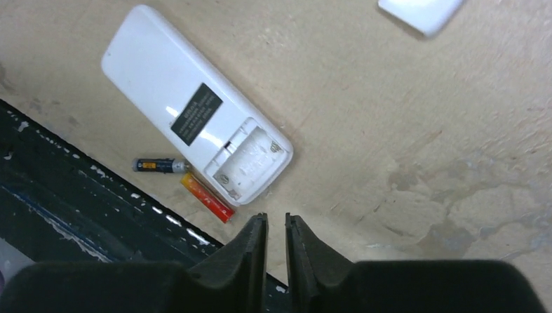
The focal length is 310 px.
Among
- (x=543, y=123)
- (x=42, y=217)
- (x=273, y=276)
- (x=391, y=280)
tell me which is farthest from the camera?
(x=42, y=217)

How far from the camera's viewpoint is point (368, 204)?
0.18 m

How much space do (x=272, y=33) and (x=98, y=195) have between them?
0.18 meters

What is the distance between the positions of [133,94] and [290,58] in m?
0.10

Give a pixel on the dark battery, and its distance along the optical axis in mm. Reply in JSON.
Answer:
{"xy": [157, 165], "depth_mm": 208}

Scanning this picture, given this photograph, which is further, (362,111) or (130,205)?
(130,205)

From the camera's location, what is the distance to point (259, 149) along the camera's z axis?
0.18m

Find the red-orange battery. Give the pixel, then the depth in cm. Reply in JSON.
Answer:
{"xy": [207, 198], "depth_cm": 20.3}

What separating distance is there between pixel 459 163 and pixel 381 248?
6.8cm

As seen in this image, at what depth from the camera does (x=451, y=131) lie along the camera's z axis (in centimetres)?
16.6

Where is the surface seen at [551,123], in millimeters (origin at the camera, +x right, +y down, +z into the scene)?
(142, -17, 153)

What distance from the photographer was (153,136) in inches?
8.51

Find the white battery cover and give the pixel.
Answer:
[421,5]

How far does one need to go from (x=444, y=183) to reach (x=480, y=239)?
0.04 m

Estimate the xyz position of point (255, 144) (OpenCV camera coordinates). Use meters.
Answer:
(-0.012, -0.007, 0.180)

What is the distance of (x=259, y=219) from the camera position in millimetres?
136

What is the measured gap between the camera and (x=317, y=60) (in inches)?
7.01

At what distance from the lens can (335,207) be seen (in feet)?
0.62

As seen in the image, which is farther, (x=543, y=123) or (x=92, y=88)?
(x=92, y=88)

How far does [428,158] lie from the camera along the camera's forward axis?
171 millimetres
